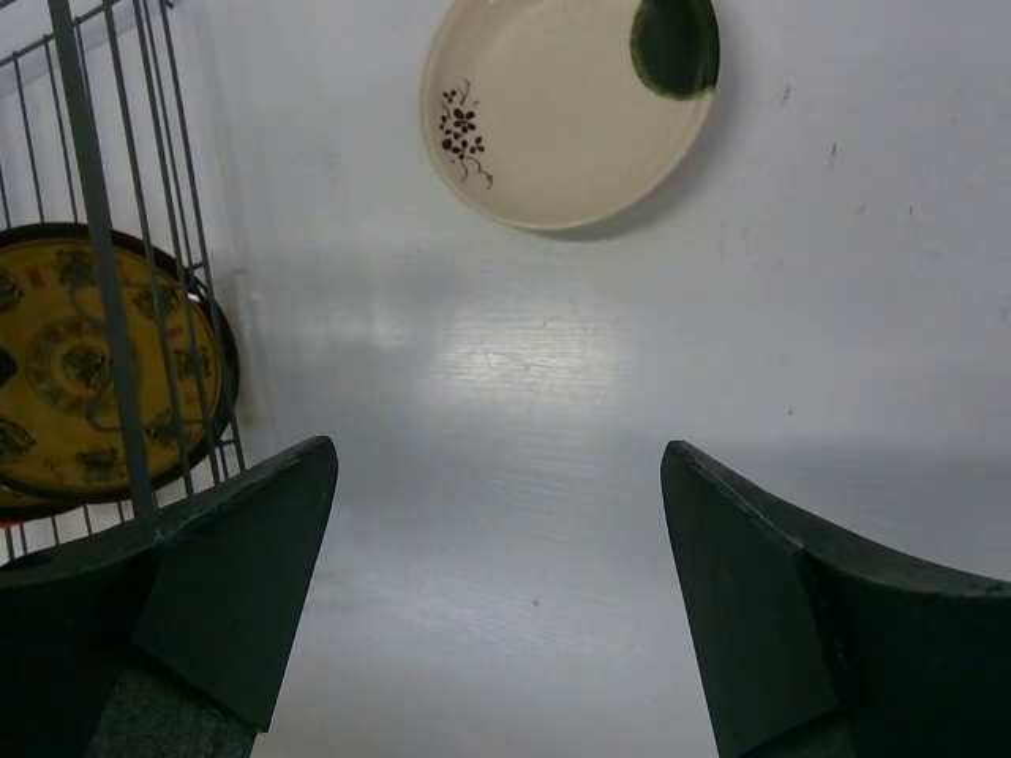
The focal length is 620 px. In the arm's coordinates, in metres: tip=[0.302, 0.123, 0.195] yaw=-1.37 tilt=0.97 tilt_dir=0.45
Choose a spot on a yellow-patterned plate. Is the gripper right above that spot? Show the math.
Yellow-patterned plate: pixel (60, 442)
Going straight down, the gripper lands at: (618, 439)
Offset right in the image ≈ -0.270 m
Offset up in the image ≈ -0.002 m
Image right, in the arm's axes = (cos(yaw), sin(yaw)) = (cos(-1.37), sin(-1.37)) = (0.199, -0.980)
Image up, in the arm's axes = (-sin(yaw), cos(yaw)) = (0.980, 0.199)
Move = offset right × image right + offset up × image up = -0.270 × (0.199, -0.980) + (-0.002) × (0.980, 0.199) = (-0.056, 0.264) m
Target = tip + move = (0.302, 0.123) + (-0.056, 0.264) = (0.246, 0.387) m
Length of the move = √((-0.056)² + 0.264²) = 0.270 m
Lined up (within 0.02 m)? 0.270 ≥ 0.02, so no
